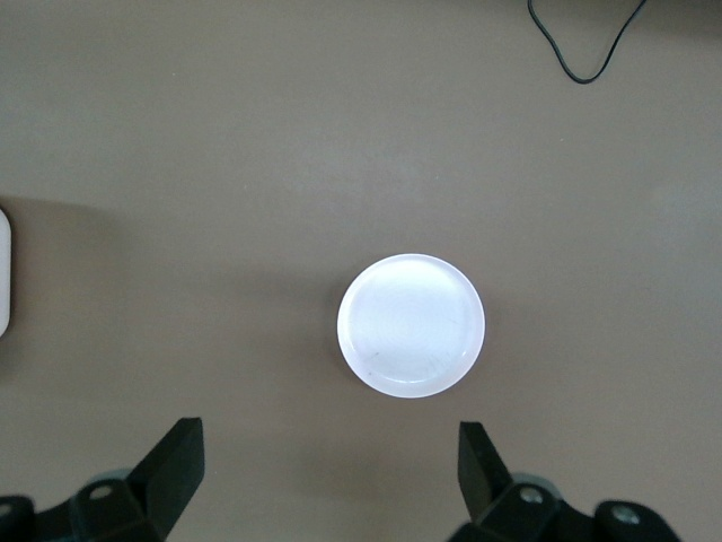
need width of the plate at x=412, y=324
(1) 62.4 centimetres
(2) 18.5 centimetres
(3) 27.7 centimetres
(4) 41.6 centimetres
(2)
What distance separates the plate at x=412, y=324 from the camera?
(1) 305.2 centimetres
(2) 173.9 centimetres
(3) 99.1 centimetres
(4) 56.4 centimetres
(4)
